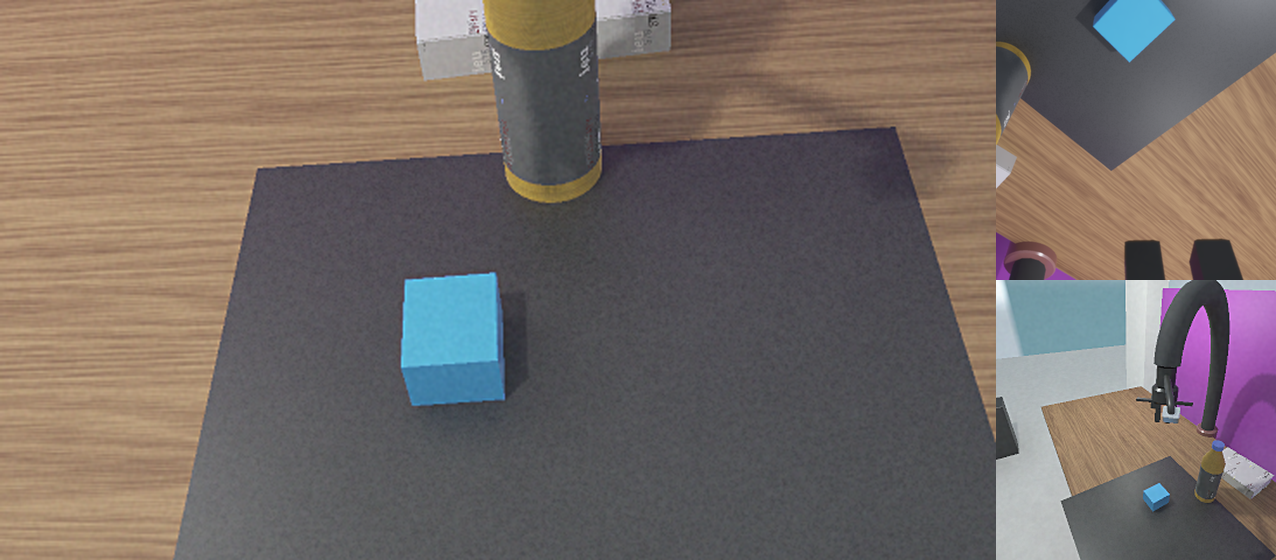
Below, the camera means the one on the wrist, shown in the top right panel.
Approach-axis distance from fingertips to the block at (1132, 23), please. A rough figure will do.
23 cm from the fingertips.
